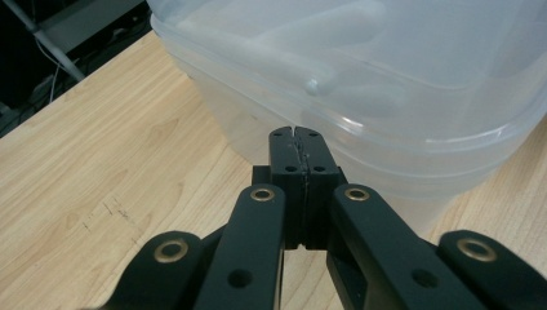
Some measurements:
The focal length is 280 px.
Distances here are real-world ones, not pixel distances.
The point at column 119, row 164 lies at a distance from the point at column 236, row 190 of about 12 centimetres.
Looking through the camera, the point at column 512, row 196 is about 17 centimetres away.
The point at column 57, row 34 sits 126 centimetres from the camera.
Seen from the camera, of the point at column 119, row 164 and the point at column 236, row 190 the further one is the point at column 119, row 164.
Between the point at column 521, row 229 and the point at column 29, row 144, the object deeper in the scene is the point at column 29, row 144.
